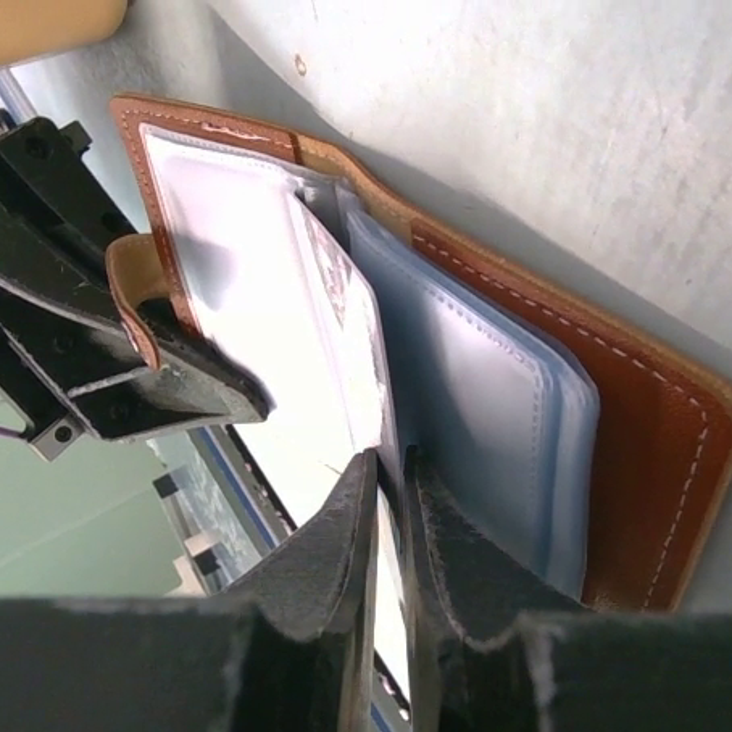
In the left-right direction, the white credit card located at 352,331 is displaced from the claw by 0.008 m to the left.
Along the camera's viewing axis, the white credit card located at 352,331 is 0.137 m out.
